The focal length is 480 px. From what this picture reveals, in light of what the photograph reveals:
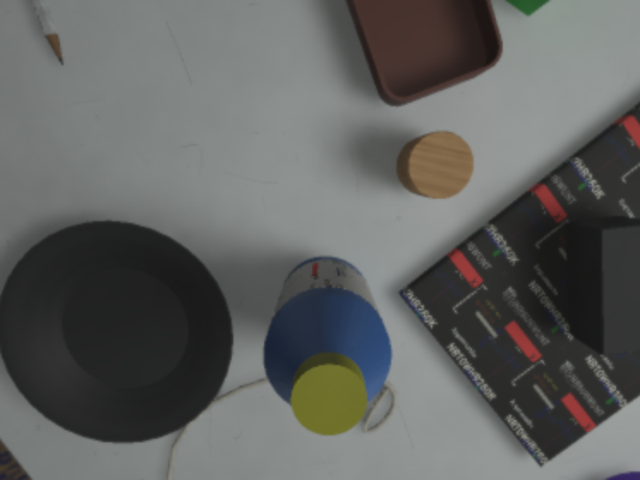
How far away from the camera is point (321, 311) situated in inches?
8.62

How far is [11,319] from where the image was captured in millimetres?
320

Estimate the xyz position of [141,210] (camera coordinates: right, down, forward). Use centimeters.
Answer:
(-11.9, -1.9, 32.7)

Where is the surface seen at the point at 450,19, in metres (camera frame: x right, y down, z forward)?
(0.083, -0.138, 0.306)

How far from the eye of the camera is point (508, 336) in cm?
32.5

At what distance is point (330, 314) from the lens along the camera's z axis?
0.217m

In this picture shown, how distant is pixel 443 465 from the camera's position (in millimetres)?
352

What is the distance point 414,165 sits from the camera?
0.915ft

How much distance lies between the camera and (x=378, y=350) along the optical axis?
8.62 inches

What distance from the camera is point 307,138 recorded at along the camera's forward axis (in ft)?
1.049
